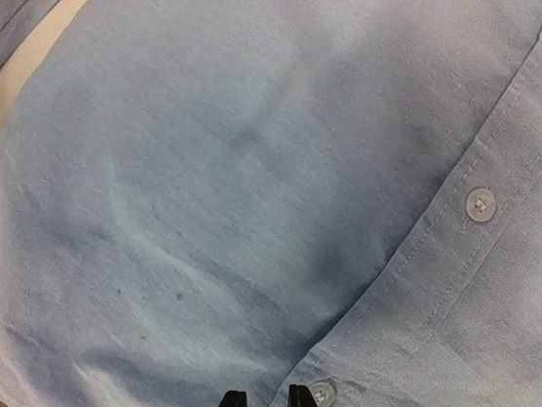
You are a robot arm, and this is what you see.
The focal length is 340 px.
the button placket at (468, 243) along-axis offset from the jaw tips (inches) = 1
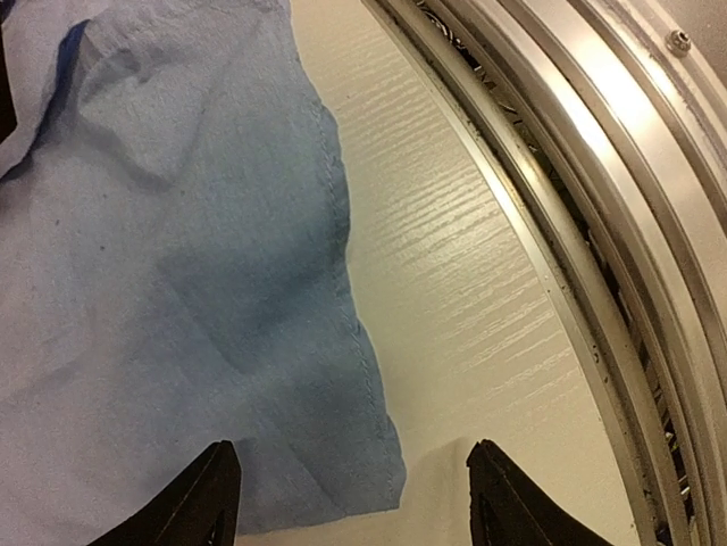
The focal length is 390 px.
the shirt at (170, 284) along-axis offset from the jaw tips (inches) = 2
